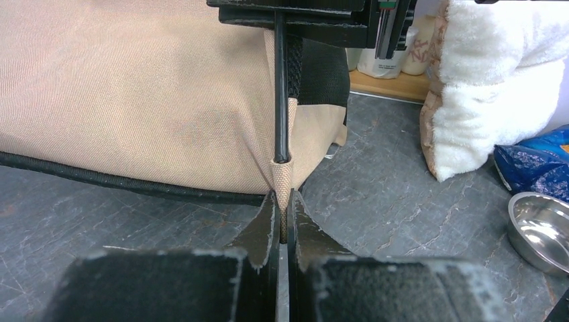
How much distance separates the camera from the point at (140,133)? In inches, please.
That's 6.3 inches.

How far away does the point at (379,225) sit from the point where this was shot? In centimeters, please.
Its depth is about 40.1 centimeters.

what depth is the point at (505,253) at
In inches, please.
Somewhere near 15.4 inches.

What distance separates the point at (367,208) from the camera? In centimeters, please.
Somewhere near 41.9 centimeters.

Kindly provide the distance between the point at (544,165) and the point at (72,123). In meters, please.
roughly 0.594 meters

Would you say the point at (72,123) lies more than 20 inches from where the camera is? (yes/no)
No

